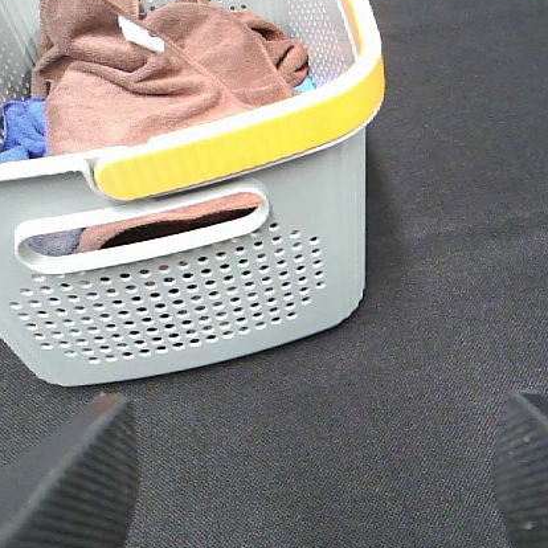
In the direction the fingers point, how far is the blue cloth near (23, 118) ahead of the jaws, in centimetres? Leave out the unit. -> 39.3
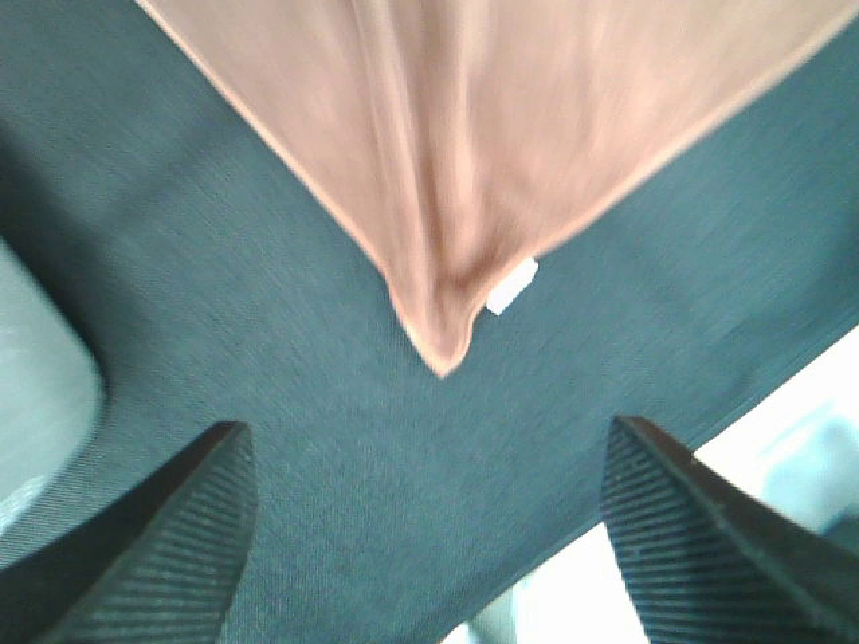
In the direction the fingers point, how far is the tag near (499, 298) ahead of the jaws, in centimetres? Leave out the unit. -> 23.2
